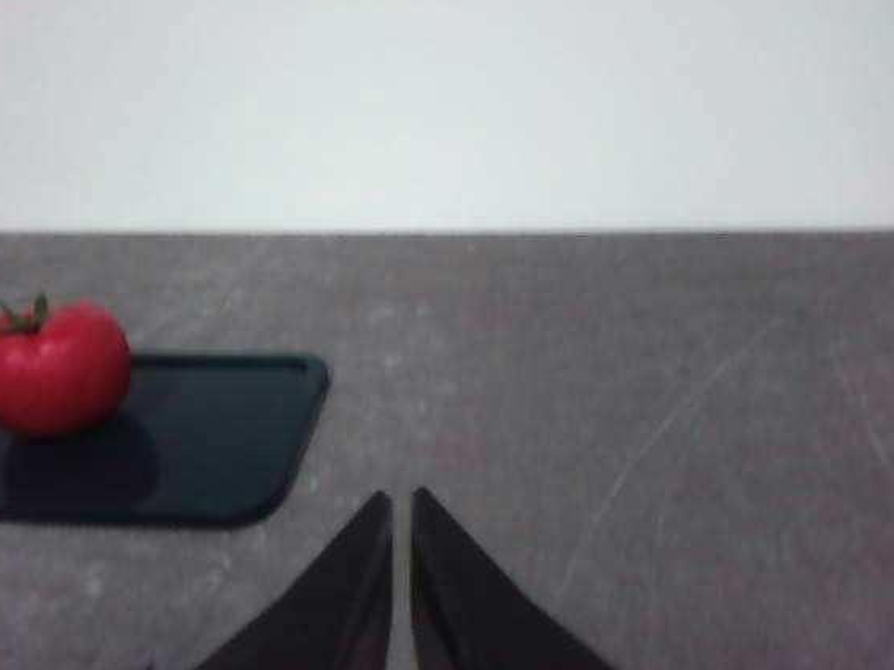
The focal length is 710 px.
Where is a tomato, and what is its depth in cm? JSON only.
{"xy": [48, 368], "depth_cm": 36.9}
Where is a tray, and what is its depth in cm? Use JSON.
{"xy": [228, 441], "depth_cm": 39.2}
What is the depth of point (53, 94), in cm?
68.7
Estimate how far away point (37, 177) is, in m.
0.725
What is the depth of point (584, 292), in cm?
57.0
